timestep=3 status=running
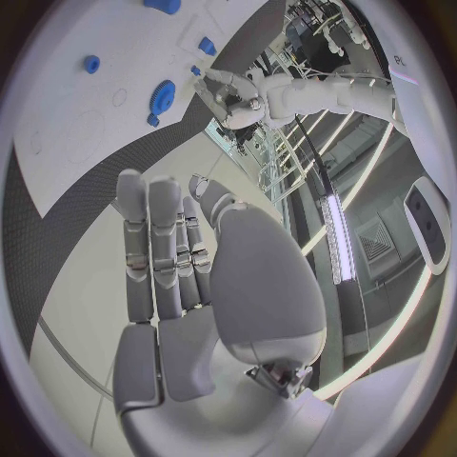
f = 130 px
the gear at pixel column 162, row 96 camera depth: 17.2 centimeters
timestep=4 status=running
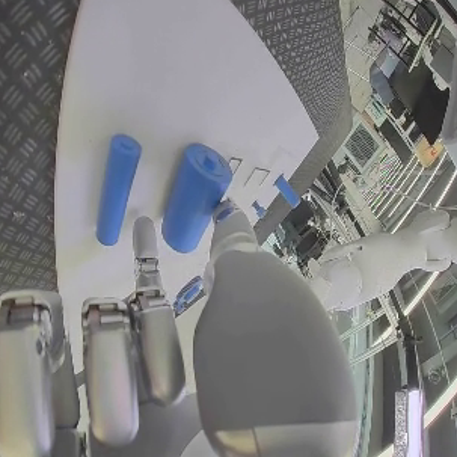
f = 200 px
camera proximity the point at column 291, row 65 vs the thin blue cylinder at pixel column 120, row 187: The thin blue cylinder at pixel column 120, row 187
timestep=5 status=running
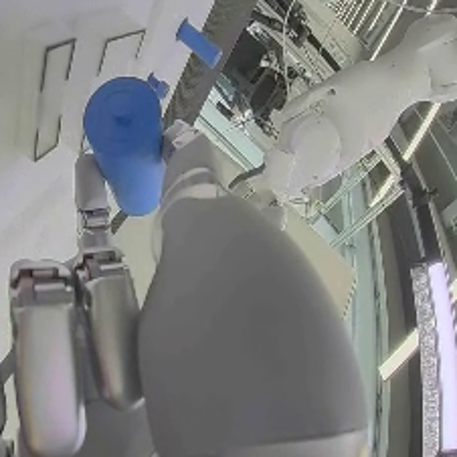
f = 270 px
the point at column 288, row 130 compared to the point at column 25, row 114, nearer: The point at column 25, row 114
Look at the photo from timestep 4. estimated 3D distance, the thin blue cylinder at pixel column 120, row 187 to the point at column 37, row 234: 5.2 centimeters
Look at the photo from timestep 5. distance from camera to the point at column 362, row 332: 229.4 centimeters
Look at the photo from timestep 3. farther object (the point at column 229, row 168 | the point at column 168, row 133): The point at column 229, row 168
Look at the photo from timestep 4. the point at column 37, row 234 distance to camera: 7.6 centimeters
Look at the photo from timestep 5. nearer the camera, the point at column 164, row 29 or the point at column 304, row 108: The point at column 164, row 29
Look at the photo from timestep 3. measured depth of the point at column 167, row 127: 29.4 centimeters
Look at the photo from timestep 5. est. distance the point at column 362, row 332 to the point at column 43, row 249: 260.6 centimeters
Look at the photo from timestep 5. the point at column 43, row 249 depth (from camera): 21.4 centimeters
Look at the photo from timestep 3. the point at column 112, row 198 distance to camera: 23.8 centimeters
